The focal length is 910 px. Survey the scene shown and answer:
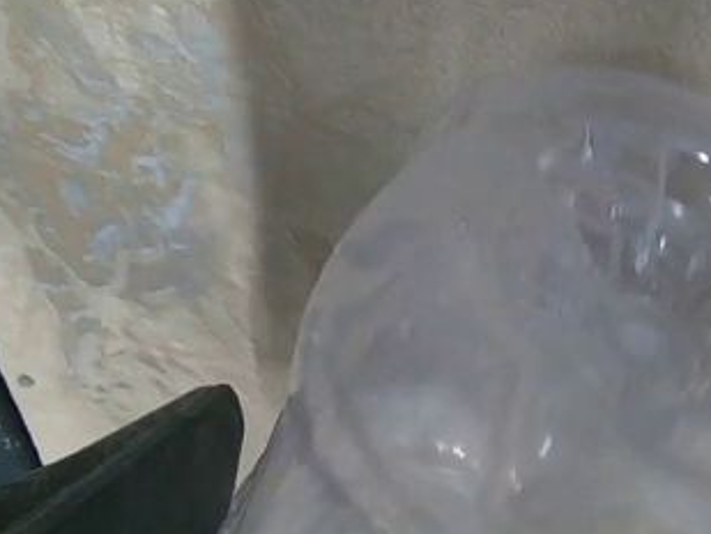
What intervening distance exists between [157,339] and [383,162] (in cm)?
6.2

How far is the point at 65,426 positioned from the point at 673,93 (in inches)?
5.58

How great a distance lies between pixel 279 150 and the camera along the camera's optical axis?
133mm

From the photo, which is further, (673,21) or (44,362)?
(44,362)

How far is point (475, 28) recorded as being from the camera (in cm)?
11.2

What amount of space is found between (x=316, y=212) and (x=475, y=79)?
0.034m

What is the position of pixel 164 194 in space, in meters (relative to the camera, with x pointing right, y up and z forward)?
(-0.029, 0.011, 0.145)

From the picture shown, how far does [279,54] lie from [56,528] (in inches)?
2.52

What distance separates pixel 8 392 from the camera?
0.629 ft

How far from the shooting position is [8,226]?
159mm

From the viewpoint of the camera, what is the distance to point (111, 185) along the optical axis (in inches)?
5.78

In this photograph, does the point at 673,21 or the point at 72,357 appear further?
the point at 72,357

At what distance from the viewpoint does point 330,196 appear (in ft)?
0.447

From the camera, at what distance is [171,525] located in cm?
12.3

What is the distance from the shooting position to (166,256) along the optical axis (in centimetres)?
15.4

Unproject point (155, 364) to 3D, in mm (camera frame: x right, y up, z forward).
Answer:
(-36, -18, 174)

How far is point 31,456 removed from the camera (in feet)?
0.671

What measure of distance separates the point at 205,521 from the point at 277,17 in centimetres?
7.2

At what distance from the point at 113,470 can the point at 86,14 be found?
2.36 inches

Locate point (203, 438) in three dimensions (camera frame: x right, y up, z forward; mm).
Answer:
(-21, -25, 135)
